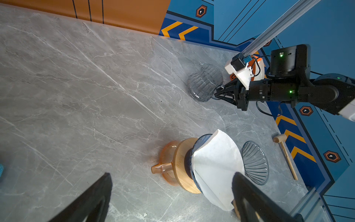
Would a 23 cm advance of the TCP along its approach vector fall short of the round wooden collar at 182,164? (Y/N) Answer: N.
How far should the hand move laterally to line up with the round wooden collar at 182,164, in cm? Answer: 2.0 to the right
